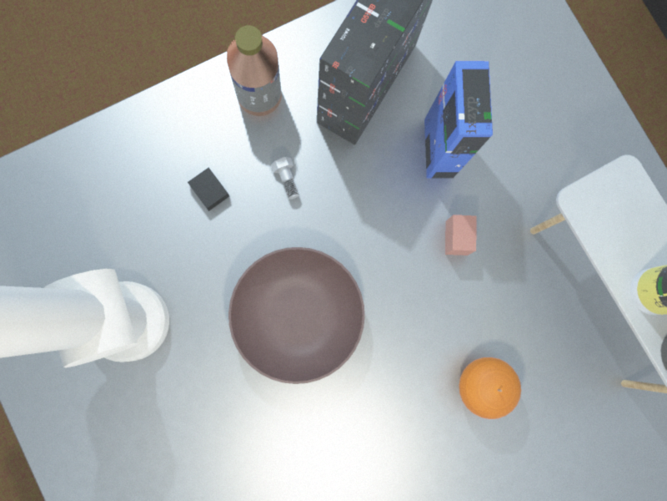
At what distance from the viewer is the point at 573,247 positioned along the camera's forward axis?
2.785 ft

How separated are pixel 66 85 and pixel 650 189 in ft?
4.465

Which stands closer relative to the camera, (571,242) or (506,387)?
(506,387)

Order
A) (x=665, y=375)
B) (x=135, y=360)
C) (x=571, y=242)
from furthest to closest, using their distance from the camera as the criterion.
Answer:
1. (x=571, y=242)
2. (x=135, y=360)
3. (x=665, y=375)

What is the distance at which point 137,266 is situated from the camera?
81.9cm

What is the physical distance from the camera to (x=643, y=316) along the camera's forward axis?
70.7 cm

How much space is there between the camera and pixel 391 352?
81.8 centimetres

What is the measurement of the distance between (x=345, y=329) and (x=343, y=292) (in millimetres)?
47

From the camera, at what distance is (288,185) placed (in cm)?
82.4

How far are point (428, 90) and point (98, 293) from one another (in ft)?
1.701

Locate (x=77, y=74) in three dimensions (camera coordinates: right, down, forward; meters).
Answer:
(-0.640, -0.438, 1.547)

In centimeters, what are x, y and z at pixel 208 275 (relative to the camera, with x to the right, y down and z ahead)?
(-16.5, 3.3, 82.2)

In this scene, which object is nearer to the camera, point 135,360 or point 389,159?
point 135,360

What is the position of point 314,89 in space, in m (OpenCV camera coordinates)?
(-0.026, -0.224, 0.865)

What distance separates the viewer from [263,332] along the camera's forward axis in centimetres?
80.8

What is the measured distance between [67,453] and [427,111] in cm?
65.5

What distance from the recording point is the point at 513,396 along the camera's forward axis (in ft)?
2.466

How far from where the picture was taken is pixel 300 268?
812 millimetres

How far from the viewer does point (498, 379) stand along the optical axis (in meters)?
0.751

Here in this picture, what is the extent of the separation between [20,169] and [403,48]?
1.738 feet

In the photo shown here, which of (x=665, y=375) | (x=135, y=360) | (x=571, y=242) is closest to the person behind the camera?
(x=665, y=375)

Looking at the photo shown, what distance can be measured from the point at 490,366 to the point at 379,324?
152mm
